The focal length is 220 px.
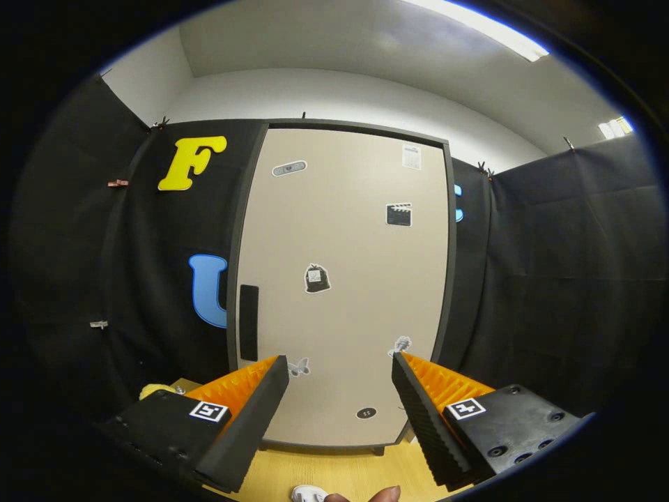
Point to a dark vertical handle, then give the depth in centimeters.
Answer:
(248, 322), 31.8 centimeters

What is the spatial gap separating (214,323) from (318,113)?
1.098 m

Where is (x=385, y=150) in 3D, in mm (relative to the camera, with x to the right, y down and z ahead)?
(88, -203, 350)

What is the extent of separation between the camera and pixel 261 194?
340 millimetres

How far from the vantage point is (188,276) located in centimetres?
67.6

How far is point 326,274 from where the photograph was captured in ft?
1.085

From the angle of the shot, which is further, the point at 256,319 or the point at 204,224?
the point at 204,224

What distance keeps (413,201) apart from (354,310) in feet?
0.721

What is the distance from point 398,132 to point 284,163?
21.9cm

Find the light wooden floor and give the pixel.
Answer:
(335, 470)

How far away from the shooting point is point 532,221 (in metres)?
0.631

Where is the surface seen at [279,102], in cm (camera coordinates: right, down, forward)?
(-27.8, -83.3, 83.2)

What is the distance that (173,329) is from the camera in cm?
63.9

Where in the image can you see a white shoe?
[309,493]

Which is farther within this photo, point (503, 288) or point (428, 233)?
point (503, 288)

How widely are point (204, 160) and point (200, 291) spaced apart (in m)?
0.575

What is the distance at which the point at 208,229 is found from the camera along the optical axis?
2.311 feet

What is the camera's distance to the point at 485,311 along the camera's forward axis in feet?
2.661

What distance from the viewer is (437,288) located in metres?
0.335

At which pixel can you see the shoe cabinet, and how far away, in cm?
(343, 278), 33.1 cm
